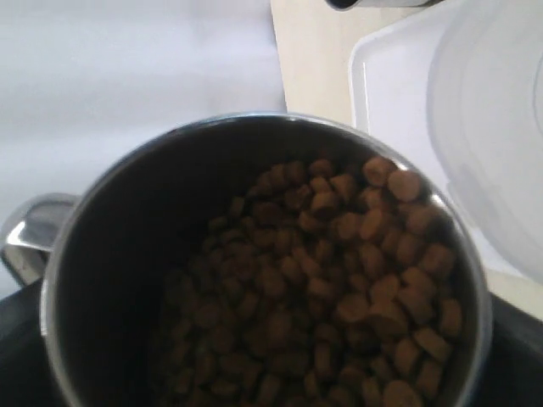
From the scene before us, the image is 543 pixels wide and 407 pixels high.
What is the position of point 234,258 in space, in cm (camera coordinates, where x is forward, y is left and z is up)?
(10.2, 0.9, -1.8)

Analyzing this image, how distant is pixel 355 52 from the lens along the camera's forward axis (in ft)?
1.314

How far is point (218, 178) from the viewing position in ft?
0.349

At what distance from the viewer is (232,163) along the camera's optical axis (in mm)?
104

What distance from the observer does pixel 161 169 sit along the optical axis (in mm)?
96

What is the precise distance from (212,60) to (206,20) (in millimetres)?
51

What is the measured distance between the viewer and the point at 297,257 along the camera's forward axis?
9.6 centimetres

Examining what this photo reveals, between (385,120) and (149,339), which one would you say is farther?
(385,120)

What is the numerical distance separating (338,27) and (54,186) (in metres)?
0.355

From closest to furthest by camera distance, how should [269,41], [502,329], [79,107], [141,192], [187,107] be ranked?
1. [502,329]
2. [141,192]
3. [79,107]
4. [187,107]
5. [269,41]

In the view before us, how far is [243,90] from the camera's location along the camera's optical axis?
0.558 metres

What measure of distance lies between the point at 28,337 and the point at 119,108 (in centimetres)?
47.0

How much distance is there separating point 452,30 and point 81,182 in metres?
0.406

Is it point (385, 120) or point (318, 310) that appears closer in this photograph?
point (318, 310)

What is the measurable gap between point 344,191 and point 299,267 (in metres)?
0.021

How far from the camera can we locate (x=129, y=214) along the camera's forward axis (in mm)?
95

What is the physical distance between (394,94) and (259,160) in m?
0.298

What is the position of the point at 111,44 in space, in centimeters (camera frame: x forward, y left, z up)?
(50.0, 18.8, 16.6)

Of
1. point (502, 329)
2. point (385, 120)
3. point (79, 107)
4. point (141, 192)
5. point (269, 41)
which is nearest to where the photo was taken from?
point (502, 329)

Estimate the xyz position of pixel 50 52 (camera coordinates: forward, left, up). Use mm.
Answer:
(477, 248, 149)

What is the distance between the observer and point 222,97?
0.546 m

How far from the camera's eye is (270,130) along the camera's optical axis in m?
0.097

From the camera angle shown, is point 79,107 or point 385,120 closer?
point 385,120
